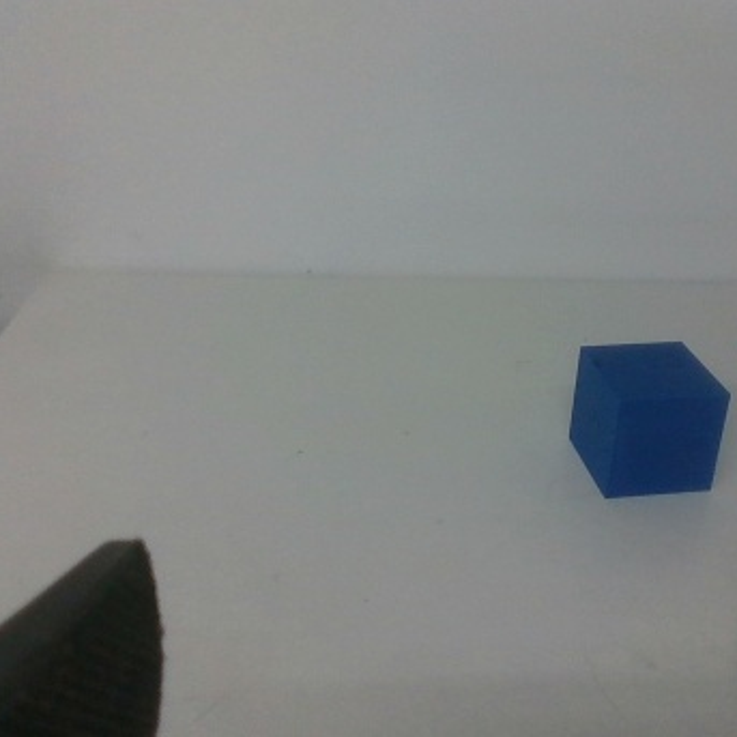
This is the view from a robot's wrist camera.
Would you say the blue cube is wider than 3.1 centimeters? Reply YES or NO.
YES
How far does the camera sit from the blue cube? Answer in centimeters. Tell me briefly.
It's about 41.9 centimeters away.
